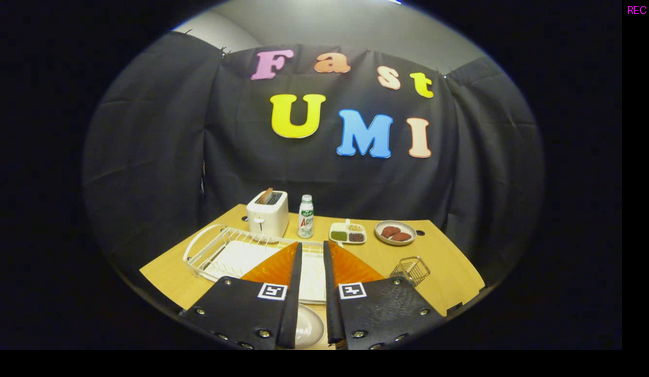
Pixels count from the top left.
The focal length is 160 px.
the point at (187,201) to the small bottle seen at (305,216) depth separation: 24.6 cm
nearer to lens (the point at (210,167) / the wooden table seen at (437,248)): the wooden table seen at (437,248)
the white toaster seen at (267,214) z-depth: 49.2 cm
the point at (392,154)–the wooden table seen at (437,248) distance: 65.6 cm
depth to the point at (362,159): 89.2 cm
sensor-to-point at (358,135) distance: 86.8 cm
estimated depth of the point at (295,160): 90.4 cm
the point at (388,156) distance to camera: 87.8 cm
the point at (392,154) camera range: 87.5 cm
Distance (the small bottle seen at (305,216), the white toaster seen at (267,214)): 13.6 cm
